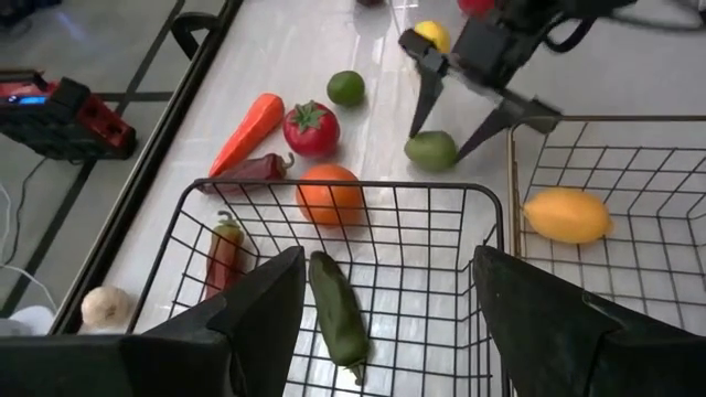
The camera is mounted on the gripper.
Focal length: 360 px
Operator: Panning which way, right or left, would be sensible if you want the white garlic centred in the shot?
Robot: left
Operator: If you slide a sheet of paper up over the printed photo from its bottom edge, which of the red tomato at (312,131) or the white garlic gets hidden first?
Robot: the white garlic
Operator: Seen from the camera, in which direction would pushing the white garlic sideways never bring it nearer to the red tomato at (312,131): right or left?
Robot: left
